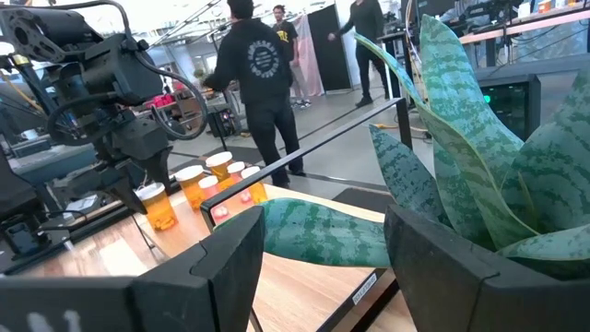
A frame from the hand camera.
Input: What's the forward offset of the white cap seen at (x=191, y=171) from the fingertips along the tool axis?
Output: around 0.38 meters
Input: left or right to line up w/ the white cap seen at (x=191, y=171)?
Output: left
